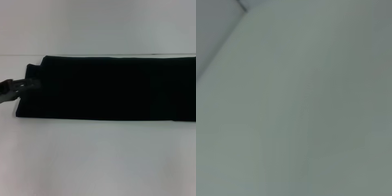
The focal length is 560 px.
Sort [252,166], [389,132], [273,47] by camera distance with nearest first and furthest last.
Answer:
[389,132] < [252,166] < [273,47]

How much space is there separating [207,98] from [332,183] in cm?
46.2

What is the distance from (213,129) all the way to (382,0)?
32.1 cm

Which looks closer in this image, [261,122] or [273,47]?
[261,122]

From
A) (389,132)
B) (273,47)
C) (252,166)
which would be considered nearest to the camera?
(389,132)

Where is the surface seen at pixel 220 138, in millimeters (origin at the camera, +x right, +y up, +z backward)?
(-111, -61, -835)

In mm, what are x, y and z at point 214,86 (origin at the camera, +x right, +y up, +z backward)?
(-146, 21, -1015)

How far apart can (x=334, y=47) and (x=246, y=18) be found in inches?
16.34

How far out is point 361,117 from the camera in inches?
25.26

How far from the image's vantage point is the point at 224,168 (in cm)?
75.7

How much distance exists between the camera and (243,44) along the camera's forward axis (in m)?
1.083

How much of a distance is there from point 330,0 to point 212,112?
0.895 feet

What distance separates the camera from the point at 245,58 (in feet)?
3.334

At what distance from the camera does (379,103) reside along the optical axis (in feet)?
2.099

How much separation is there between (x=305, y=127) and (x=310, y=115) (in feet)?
0.076

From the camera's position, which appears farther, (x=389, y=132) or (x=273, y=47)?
(x=273, y=47)

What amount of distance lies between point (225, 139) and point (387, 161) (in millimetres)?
331

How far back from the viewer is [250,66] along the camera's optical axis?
96.9 cm

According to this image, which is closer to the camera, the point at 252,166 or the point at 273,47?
the point at 252,166

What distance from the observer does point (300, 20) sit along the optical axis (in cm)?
97.4

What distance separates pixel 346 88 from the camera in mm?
710

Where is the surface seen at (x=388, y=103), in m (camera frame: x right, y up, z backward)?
(0.104, -0.006, -0.629)

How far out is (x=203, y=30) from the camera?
3.724 ft
